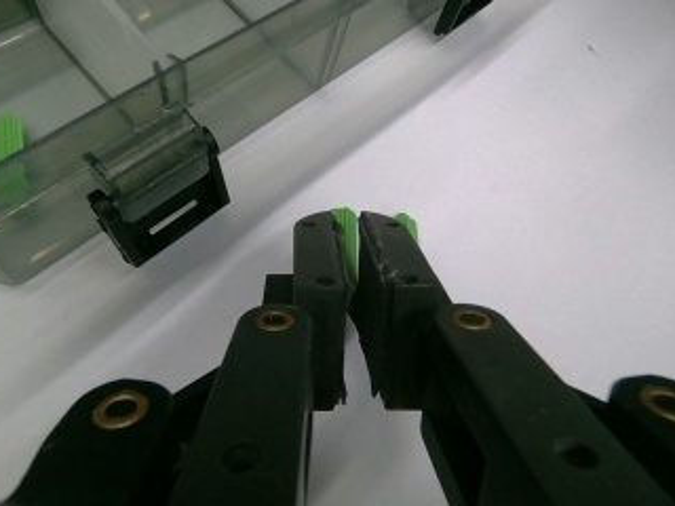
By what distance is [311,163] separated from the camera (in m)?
0.128

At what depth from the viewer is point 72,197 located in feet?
0.275

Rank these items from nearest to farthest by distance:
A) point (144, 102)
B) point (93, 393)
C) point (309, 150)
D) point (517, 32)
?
point (93, 393) < point (144, 102) < point (309, 150) < point (517, 32)

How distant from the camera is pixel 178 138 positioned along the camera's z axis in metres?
0.086

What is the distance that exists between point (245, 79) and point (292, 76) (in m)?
0.020

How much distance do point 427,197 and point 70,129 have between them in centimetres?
9.2

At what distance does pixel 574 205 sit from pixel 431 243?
0.168 feet

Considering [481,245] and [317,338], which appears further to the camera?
[481,245]

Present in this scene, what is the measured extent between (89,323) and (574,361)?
0.403ft

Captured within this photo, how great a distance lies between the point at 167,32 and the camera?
0.432 ft

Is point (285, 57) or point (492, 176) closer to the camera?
point (285, 57)

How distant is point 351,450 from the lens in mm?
104

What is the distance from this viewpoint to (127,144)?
0.262 feet

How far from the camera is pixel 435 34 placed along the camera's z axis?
6.12 inches

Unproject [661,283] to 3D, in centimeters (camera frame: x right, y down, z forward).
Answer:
(9.7, 0.9, 14.1)

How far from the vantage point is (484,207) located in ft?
0.446

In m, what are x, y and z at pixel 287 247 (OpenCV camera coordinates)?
(-0.013, -0.001, 0.118)
